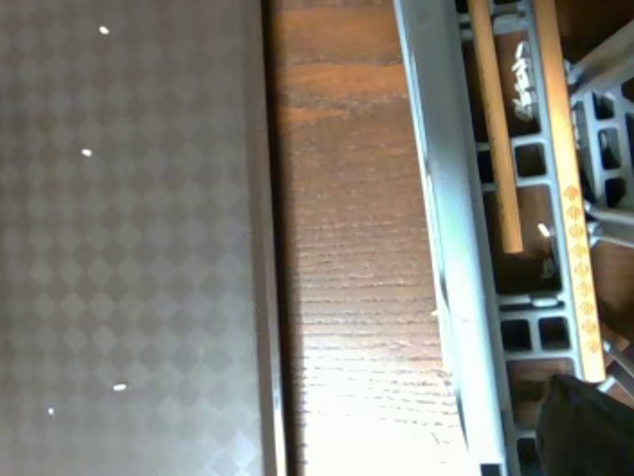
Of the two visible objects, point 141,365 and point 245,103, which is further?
point 141,365

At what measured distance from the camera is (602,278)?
24.6 centimetres

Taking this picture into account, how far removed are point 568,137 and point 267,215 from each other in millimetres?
125

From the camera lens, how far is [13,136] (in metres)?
0.29

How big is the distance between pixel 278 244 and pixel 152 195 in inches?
2.65

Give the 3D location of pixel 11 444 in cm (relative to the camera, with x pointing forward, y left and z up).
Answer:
(31.0, 16.9, -11.4)

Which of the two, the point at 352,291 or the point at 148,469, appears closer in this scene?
the point at 352,291

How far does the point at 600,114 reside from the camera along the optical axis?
0.23 meters

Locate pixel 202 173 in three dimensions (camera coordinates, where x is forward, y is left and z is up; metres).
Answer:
(0.274, 0.055, 0.031)

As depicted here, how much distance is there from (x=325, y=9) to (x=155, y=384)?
19.7 centimetres

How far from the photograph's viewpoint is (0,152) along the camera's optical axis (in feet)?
0.97

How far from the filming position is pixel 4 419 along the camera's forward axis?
31.0 centimetres

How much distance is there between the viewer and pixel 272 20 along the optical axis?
0.27m

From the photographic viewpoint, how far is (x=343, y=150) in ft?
0.86

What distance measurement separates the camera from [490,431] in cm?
16.1

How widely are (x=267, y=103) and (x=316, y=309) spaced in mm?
98

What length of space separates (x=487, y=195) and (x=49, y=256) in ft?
0.71

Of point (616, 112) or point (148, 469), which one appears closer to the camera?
point (616, 112)

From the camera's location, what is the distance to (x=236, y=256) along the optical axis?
0.900 ft

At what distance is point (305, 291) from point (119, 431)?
0.406 ft

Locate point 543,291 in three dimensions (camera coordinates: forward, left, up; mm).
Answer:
(235, -86, -20)

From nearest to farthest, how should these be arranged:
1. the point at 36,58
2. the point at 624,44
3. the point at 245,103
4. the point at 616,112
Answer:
1. the point at 624,44
2. the point at 616,112
3. the point at 245,103
4. the point at 36,58

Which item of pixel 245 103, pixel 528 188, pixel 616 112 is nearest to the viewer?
pixel 616 112
